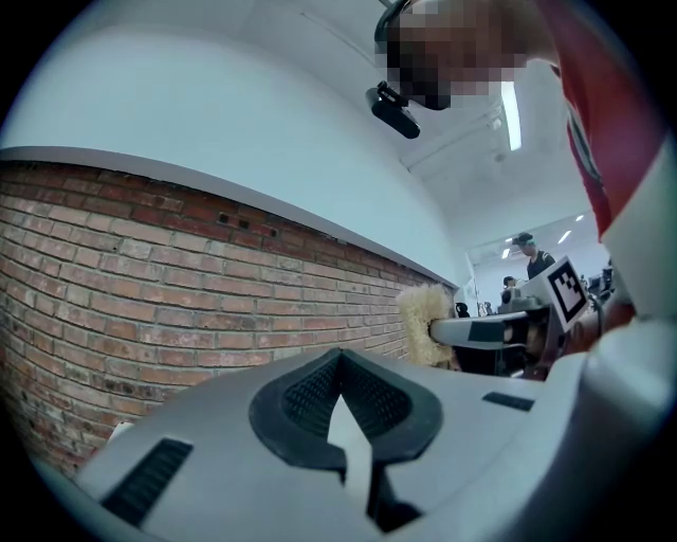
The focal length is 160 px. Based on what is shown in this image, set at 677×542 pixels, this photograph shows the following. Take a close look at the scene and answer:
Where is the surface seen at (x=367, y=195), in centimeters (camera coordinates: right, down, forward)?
(18.0, -47.2, 92.8)

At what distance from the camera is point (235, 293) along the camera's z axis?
484 mm

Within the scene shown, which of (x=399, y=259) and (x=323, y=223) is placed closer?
(x=323, y=223)

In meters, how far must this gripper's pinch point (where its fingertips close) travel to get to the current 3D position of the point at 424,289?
0.10

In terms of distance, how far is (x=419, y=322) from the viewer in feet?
0.50

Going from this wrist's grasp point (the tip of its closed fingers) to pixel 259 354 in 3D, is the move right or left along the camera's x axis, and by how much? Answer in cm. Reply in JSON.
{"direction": "left", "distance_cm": 28.1}

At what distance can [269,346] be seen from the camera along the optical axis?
0.52 meters

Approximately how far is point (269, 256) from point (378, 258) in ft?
2.42

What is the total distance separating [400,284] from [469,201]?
3.07 m

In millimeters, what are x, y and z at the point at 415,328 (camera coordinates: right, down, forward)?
(79, 59, 151)

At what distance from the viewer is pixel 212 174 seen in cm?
36.9

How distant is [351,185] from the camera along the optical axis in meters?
0.83

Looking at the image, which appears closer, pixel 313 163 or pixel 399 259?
pixel 313 163

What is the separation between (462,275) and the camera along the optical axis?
8.526 ft

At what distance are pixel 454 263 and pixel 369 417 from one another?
3.31 meters

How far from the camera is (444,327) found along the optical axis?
0.473 ft

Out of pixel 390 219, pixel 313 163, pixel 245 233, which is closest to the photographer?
pixel 245 233

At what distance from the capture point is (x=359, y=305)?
2.843ft

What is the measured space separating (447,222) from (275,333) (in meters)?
3.74

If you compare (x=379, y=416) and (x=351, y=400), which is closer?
(x=379, y=416)

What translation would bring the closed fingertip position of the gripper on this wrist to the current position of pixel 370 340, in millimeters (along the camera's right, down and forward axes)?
(178, 345, 762)

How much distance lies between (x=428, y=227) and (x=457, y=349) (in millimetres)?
1997

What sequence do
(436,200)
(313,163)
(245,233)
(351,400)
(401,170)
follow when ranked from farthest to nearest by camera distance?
(436,200) > (401,170) > (313,163) > (245,233) > (351,400)

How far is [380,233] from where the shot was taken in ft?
3.00

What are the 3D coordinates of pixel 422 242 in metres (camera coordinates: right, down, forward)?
(0.818, -0.278, 1.442)

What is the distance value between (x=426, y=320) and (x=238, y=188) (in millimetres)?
607

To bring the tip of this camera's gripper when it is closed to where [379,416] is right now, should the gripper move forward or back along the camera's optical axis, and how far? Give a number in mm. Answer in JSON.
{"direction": "back", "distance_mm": 47}
